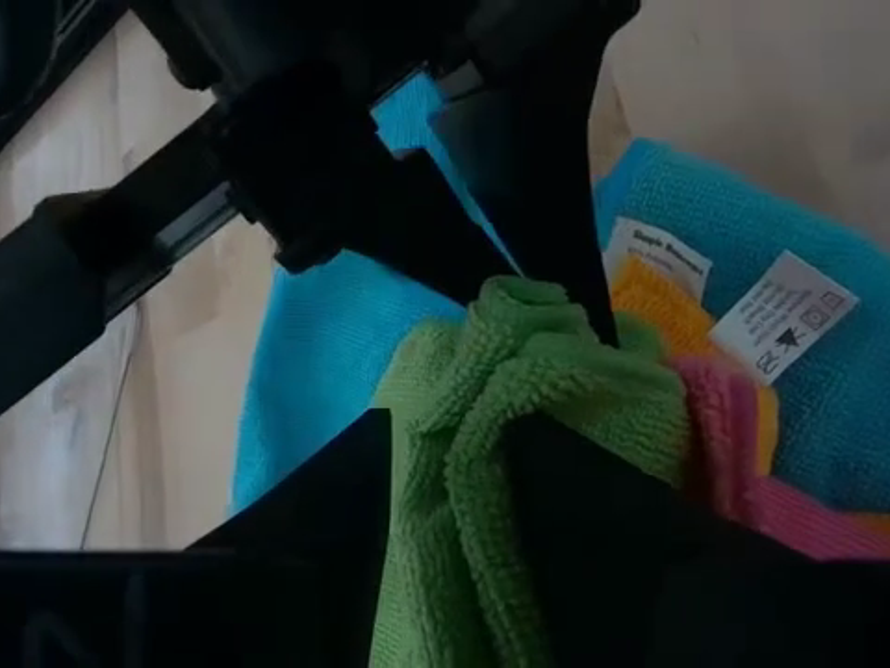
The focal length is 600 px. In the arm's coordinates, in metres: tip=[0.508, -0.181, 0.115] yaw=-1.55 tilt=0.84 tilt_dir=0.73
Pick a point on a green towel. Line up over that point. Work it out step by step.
Green towel: at (477, 455)
Where the gripper would land: (464, 444)
Offset right in the image ~ 0.006 m
Offset up in the image ~ -0.002 m
Image right, in the arm's axes = (cos(yaw), sin(yaw)) = (cos(-1.55), sin(-1.55)) = (0.021, -1.000)
Image up, in the arm's axes = (-sin(yaw), cos(yaw)) = (1.000, 0.021)
Move = offset right * image right + offset up * image up = 0.006 * (0.021, -1.000) + (-0.002) * (1.000, 0.021) = (-0.002, -0.006) m
Target = tip + move = (0.508, -0.181) + (-0.002, -0.006) = (0.506, -0.187) m
Length of the move = sqrt((-0.002)**2 + (-0.006)**2) = 0.006 m
Lined up to begin with (within 0.02 m)? 0.006 < 0.02, so yes
